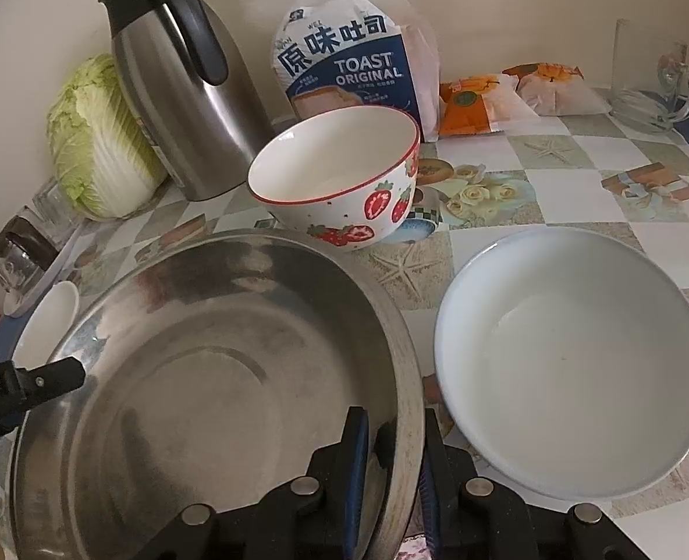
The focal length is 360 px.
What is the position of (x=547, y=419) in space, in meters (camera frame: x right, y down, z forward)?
(0.083, 0.056, 0.121)

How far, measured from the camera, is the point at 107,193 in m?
0.354

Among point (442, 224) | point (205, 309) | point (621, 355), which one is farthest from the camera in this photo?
point (442, 224)

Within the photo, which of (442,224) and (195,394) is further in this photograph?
(442,224)

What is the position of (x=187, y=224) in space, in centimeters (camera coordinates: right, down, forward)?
(-16.2, -6.0, 34.1)

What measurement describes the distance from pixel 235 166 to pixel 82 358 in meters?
0.237

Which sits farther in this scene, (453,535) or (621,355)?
(621,355)

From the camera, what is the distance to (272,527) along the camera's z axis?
58 millimetres

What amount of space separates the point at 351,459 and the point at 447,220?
0.618 ft

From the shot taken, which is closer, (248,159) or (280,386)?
(280,386)

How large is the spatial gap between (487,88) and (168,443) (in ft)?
1.178

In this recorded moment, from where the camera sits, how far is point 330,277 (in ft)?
0.519

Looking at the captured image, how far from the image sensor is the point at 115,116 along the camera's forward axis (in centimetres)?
31.1

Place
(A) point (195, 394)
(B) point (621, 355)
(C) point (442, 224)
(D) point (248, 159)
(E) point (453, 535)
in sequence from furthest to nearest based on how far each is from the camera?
1. (D) point (248, 159)
2. (C) point (442, 224)
3. (A) point (195, 394)
4. (B) point (621, 355)
5. (E) point (453, 535)

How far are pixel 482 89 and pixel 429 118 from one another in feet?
0.196

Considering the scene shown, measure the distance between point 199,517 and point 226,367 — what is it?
11.8 centimetres

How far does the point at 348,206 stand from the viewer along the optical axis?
19.0cm

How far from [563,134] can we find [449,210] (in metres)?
0.161

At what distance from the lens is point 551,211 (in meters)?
0.217

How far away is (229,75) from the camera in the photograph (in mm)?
294

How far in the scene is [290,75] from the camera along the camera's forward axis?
0.272m

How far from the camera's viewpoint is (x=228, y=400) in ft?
0.529

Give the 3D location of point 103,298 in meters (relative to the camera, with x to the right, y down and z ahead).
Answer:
(-0.162, 0.007, 0.200)
